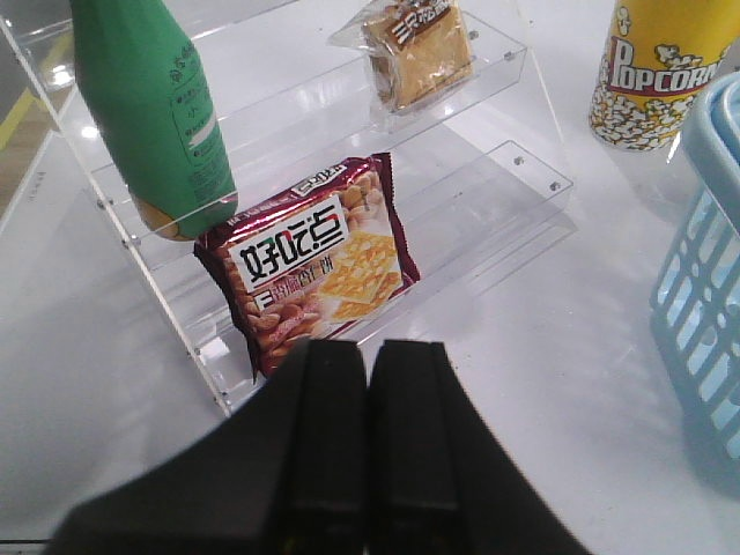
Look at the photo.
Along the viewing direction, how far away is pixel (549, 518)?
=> 0.07m.
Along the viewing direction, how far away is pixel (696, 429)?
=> 0.39m.
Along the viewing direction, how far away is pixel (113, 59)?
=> 0.28m.
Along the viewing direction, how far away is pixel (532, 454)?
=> 0.38m.
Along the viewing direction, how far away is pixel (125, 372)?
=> 0.43m.
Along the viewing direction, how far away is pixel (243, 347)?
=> 0.44m.
